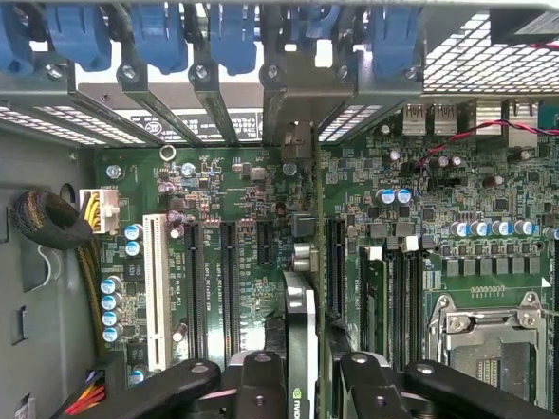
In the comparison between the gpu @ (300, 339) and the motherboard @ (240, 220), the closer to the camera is the gpu.
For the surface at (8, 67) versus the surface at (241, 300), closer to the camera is the surface at (8, 67).
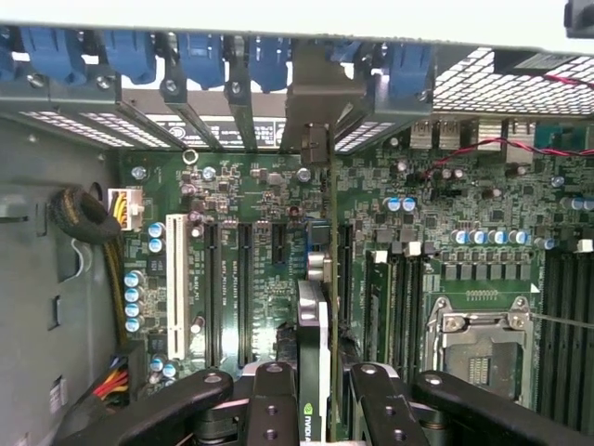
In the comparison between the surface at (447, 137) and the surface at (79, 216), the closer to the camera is the surface at (79, 216).
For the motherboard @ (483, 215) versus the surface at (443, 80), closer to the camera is the surface at (443, 80).
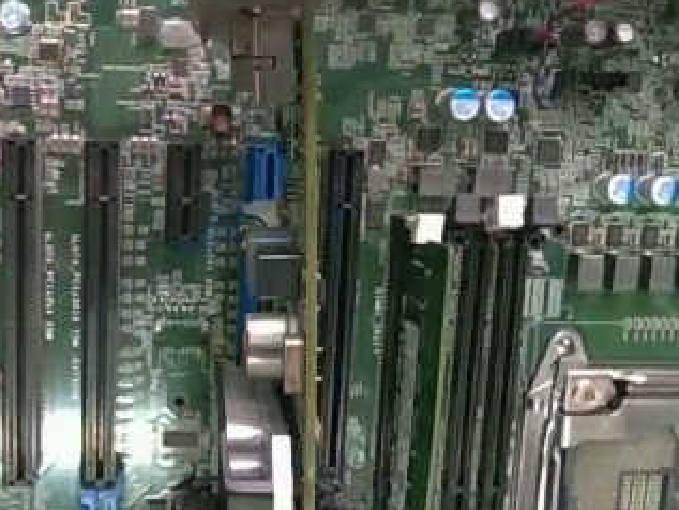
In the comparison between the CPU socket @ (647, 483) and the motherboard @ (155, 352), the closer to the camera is the motherboard.
